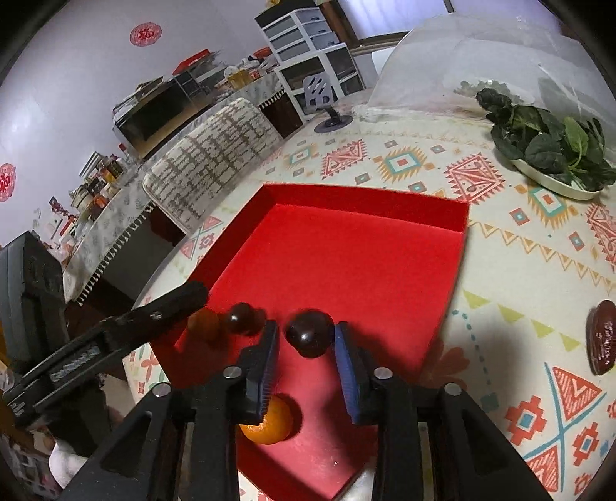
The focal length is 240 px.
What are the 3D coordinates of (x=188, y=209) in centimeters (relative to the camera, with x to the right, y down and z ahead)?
(-28.8, -14.1, 52.8)

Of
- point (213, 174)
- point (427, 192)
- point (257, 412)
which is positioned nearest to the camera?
point (257, 412)

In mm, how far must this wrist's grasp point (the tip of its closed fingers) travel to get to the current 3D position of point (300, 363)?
46

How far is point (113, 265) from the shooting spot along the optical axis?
1.180 meters

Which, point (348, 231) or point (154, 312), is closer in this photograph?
point (154, 312)

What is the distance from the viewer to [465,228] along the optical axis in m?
0.127

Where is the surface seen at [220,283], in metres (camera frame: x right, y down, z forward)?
(-0.092, 0.019, 0.252)

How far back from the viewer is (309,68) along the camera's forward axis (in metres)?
0.984

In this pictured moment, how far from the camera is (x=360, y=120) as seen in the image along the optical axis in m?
0.366

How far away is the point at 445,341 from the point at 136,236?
1.633 meters

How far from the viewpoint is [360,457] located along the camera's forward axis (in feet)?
0.345

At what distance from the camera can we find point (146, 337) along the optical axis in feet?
0.337

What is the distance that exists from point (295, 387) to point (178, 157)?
570mm

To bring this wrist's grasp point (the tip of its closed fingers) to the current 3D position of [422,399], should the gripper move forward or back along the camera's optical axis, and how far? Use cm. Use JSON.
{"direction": "back", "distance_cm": 6.9}

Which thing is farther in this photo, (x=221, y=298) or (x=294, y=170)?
(x=294, y=170)

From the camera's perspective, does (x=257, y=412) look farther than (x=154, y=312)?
No

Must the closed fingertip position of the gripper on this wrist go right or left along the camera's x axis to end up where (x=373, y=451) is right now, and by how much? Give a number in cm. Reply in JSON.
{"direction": "right", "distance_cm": 4.0}

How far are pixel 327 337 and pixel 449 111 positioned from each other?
392 millimetres

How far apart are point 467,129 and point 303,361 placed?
0.360m

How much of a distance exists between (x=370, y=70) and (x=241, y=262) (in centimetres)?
147.1

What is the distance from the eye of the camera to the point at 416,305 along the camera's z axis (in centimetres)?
14.9

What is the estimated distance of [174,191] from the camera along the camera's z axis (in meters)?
0.494

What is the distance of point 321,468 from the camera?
0.109 metres

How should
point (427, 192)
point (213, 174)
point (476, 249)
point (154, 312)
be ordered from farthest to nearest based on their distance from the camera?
point (213, 174)
point (427, 192)
point (476, 249)
point (154, 312)

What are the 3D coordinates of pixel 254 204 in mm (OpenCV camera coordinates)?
(-59, -73, 271)

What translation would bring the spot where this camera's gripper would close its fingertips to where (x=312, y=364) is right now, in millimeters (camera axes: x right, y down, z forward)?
(5, 32, 27)

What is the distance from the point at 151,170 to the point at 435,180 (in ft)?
1.929
